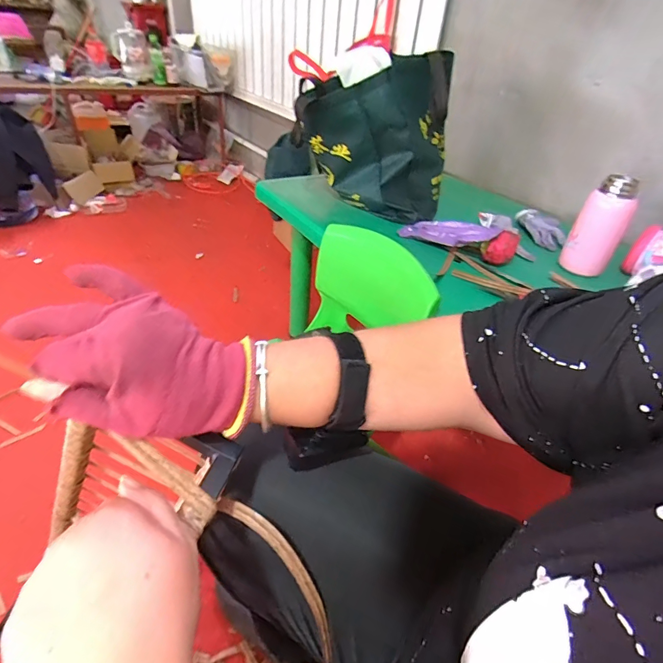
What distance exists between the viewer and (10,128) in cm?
161.8

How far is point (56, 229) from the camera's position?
1677mm

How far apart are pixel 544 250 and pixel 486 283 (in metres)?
0.196

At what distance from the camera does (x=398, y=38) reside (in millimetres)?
1173

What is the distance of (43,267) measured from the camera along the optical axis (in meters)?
1.563

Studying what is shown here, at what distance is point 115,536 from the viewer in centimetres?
19.8

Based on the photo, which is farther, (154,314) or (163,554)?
(154,314)

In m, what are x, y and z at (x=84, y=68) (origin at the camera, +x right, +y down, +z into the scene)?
(-1.338, -1.429, 2.163)

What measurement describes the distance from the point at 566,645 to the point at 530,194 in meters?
1.009

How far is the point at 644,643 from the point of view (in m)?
0.138

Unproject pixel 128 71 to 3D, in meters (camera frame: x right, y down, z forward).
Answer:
(-1.107, -1.420, 2.178)

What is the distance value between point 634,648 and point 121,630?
0.201 metres

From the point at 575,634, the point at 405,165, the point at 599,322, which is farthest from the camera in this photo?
the point at 405,165

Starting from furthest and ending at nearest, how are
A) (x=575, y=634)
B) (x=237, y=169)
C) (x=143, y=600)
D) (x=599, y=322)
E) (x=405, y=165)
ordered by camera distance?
(x=237, y=169) → (x=405, y=165) → (x=599, y=322) → (x=143, y=600) → (x=575, y=634)

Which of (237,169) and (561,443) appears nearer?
(561,443)

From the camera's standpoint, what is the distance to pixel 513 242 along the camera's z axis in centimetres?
68.4

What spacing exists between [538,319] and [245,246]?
1.641 meters

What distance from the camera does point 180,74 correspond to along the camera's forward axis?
210.2cm

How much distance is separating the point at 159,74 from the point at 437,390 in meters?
2.528

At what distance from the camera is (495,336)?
0.292m

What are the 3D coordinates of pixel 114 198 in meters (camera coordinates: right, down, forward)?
(-1.105, -0.674, 2.027)

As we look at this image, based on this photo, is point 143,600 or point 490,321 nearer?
point 143,600

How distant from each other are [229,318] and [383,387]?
45.43 inches
